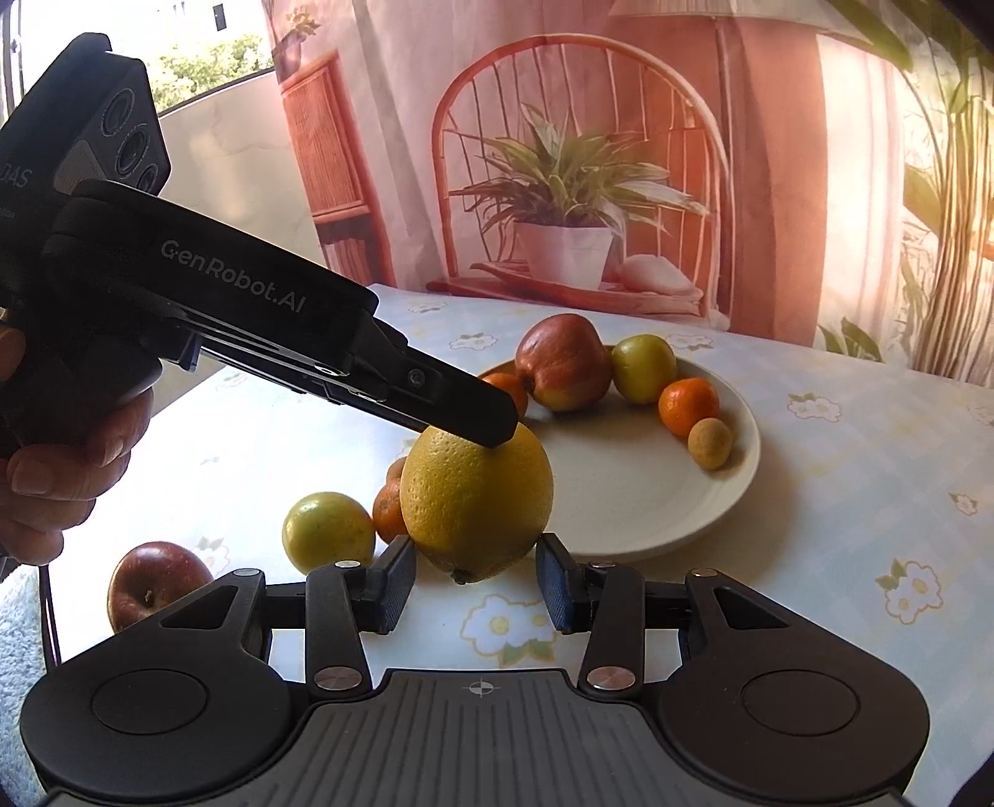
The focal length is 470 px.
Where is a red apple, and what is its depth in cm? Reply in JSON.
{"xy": [156, 573], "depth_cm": 17.4}
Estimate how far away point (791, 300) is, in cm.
42.6
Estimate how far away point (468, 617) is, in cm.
20.3
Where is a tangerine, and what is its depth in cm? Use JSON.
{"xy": [688, 401], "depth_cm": 25.3}
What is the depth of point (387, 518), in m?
0.226
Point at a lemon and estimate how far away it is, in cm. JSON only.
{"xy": [474, 505], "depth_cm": 13.1}
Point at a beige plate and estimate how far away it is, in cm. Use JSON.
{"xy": [633, 497], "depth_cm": 23.9}
